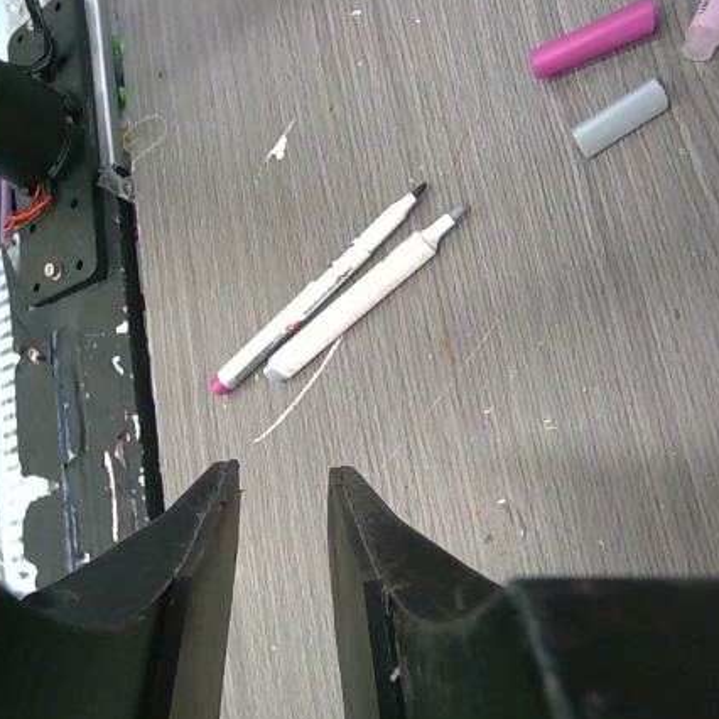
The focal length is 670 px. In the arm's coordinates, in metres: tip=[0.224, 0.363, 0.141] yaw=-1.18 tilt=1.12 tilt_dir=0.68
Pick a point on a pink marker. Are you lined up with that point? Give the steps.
Pink marker: pixel (628, 24)
Spot straight below the gripper: (456, 489)
Gap right in the image ~ 0.075 m
Gap up in the image ~ 0.158 m
Image right, in the arm's axes = (cos(yaw), sin(yaw)) = (cos(-1.18), sin(-1.18)) = (0.381, -0.925)
Image up, in the arm's axes = (-sin(yaw), cos(yaw)) = (0.925, 0.381)
Move = gap right * image right + gap up * image up = 0.075 * (0.381, -0.925) + 0.158 * (0.925, 0.381) = (0.175, -0.009) m
Target = tip + move = (0.224, 0.363) + (0.175, -0.009) = (0.399, 0.354) m
Length of the move = sqrt(0.175**2 + (-0.009)**2) = 0.175 m
Lined up (within 0.02 m)? 0.175 >= 0.02, so no
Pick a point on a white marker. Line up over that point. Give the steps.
White marker: pixel (419, 248)
Spot straight below the gripper: (456, 489)
Gap right in the image ~ -0.008 m
Gap up in the image ~ 0.096 m
Image right, in the arm's axes = (cos(yaw), sin(yaw)) = (cos(-1.18), sin(-1.18)) = (0.381, -0.925)
Image up, in the arm's axes = (-sin(yaw), cos(yaw)) = (0.925, 0.381)
Move = gap right * image right + gap up * image up = -0.008 * (0.381, -0.925) + 0.096 * (0.925, 0.381) = (0.086, 0.044) m
Target = tip + move = (0.224, 0.363) + (0.086, 0.044) = (0.310, 0.407) m
Length of the move = sqrt(0.086**2 + 0.044**2) = 0.097 m
Already lined up (within 0.02 m)? 0.097 >= 0.02, so no
